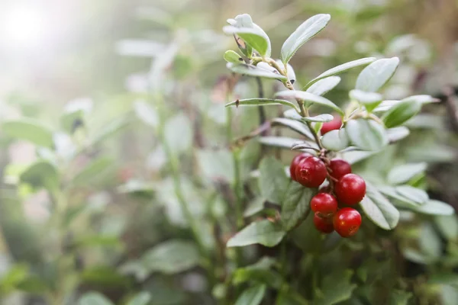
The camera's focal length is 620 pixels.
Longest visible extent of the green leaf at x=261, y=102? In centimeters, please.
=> ~1.9 cm
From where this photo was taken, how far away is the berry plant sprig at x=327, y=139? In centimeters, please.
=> ~16.8 cm
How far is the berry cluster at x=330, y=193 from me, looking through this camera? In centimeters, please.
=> ~18.2 cm
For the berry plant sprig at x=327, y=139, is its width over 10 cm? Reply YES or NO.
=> NO
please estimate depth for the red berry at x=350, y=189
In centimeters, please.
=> ~17.5 cm
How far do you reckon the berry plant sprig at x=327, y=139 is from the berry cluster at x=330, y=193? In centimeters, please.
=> ~2.1 cm
